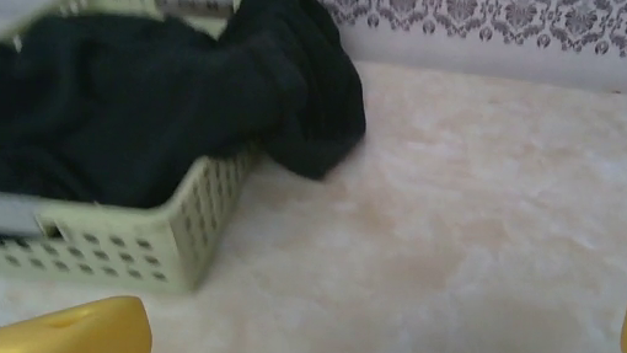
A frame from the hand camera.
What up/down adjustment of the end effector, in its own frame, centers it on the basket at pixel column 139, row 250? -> 9.5 cm down
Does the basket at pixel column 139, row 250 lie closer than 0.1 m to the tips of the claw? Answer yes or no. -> No
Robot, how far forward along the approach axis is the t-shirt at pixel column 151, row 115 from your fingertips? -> Roughly 19.5 cm
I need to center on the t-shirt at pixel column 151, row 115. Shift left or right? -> Left
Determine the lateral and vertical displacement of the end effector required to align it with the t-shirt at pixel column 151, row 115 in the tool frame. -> 13.8 cm to the left, 4.0 cm down
